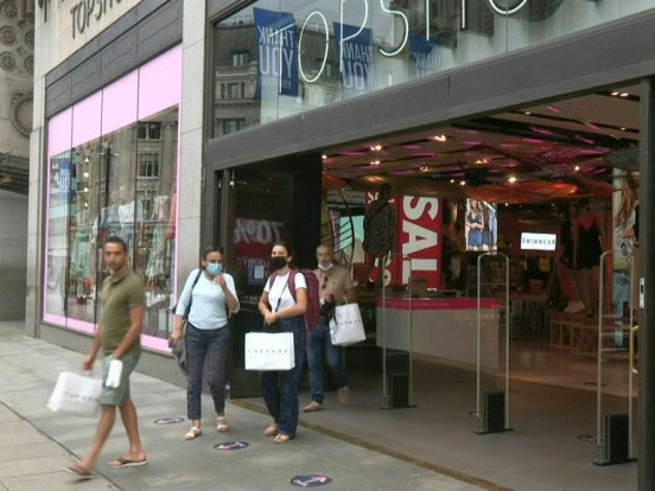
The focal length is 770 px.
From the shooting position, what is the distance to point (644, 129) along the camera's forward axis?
4550 millimetres

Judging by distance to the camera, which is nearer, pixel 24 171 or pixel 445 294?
pixel 445 294

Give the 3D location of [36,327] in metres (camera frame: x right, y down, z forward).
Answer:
(-6.38, 1.81, 17.13)

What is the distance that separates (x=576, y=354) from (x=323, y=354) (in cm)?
595

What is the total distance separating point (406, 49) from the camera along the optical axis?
702 cm

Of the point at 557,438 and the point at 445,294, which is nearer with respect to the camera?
the point at 557,438

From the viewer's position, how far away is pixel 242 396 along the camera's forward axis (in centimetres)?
941

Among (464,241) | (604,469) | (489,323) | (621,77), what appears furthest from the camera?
(464,241)

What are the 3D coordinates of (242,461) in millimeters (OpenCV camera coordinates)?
(-699, 1787, 6407)

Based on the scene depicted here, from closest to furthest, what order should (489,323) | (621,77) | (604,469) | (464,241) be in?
(621,77) → (604,469) → (489,323) → (464,241)

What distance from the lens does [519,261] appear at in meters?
20.3

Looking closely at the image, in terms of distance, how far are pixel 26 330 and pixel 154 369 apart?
26.3ft

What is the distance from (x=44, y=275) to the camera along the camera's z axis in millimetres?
17042

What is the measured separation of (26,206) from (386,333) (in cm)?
1575

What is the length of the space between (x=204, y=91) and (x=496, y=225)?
1125 cm

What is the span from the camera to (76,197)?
15.3 metres

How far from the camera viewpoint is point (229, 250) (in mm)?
9472

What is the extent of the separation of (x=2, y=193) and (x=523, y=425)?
18.4 metres

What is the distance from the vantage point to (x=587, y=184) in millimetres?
12890

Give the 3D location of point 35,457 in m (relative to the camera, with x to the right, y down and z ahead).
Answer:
(-2.47, 1.79, 6.59)

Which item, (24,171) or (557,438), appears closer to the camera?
(557,438)

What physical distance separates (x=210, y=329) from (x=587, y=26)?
4.25 meters

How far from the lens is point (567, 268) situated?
18449mm
